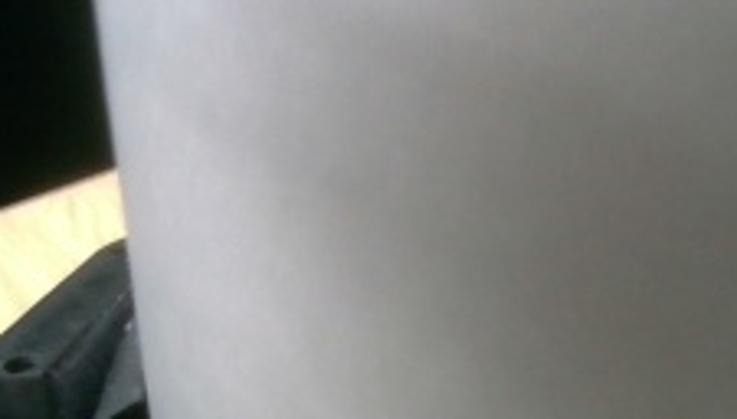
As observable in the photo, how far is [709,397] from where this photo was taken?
0.050 metres

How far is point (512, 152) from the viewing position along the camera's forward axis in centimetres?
4.4

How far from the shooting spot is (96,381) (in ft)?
0.240

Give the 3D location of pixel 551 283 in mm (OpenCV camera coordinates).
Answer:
(12, 5, 47)

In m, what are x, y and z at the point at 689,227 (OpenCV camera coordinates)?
(0.021, 0.001, 0.045)

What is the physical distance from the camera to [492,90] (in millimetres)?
43

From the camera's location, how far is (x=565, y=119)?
43 millimetres

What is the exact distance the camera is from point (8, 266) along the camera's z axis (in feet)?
1.653

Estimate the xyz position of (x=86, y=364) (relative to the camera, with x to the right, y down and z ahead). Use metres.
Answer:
(-0.028, 0.015, 0.072)

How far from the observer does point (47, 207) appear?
565 mm

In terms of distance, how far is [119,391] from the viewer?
7.3cm

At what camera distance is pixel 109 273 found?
85 millimetres

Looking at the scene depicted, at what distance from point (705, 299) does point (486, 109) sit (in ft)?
0.066

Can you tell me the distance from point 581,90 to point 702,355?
0.070 feet
